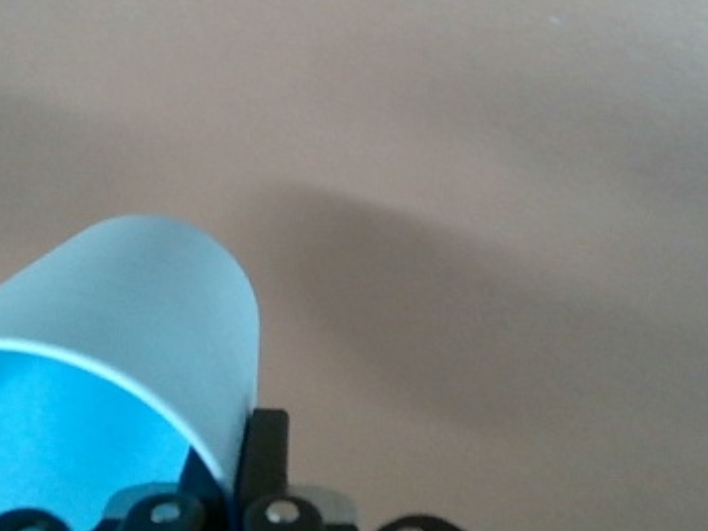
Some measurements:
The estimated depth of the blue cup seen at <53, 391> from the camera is 20.3 cm.
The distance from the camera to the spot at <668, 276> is 31.7 cm.
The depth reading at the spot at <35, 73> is 28.5 cm.
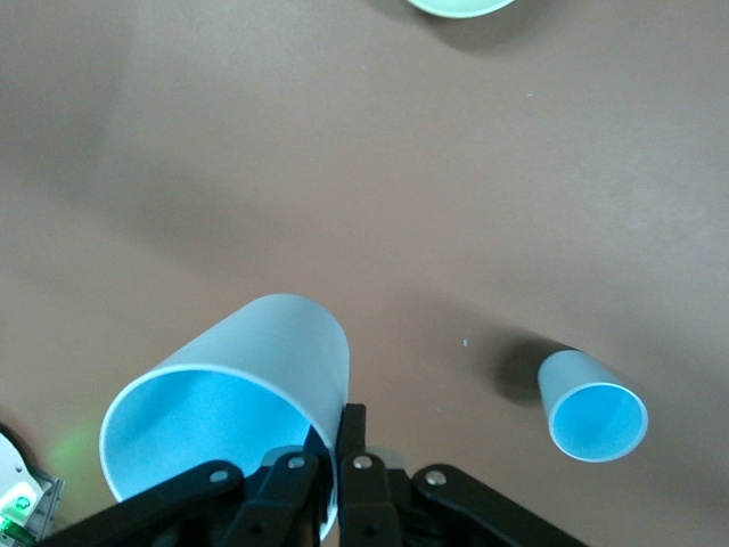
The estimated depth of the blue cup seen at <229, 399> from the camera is 20.4 cm.
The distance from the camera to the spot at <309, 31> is 37.7 cm.
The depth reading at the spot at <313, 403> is 13.2 cm.
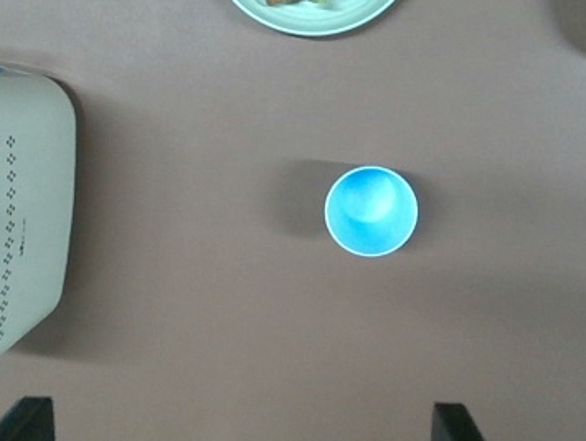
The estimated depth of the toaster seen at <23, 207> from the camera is 51.2 cm.
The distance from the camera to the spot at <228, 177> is 62.4 cm.
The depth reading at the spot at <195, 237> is 63.8 cm.
